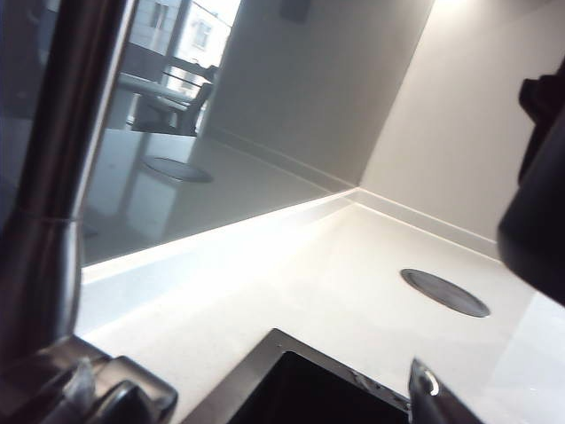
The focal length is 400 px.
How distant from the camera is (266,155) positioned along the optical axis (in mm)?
545

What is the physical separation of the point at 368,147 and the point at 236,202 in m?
0.708

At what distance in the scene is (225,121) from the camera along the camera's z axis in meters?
0.423

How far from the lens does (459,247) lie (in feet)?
3.910

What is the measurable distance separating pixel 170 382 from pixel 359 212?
0.947 metres

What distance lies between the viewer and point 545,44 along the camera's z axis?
40.49 inches

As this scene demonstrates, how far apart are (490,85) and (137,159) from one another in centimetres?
105.9

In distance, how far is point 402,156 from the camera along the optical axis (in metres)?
1.196

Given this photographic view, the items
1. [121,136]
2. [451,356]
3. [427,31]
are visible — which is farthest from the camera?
[427,31]

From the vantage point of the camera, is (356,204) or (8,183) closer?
(8,183)

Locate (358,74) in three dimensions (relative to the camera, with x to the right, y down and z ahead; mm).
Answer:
(147, -266, 776)

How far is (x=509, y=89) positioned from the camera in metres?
1.070

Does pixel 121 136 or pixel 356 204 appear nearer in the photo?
pixel 121 136

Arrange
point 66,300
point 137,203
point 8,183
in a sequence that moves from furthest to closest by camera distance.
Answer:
1. point 137,203
2. point 8,183
3. point 66,300

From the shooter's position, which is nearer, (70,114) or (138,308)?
(70,114)

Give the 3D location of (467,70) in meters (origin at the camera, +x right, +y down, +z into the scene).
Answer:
(0.504, -0.385, 1.094)

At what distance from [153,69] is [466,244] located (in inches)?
43.83

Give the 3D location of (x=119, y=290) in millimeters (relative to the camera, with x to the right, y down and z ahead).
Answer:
(-136, 65, 339)

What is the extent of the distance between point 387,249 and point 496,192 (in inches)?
18.09

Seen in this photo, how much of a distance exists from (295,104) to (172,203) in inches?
10.28

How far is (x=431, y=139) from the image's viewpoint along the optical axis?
115.8 centimetres

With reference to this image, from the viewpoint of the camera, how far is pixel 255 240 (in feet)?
1.901

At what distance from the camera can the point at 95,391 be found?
90mm
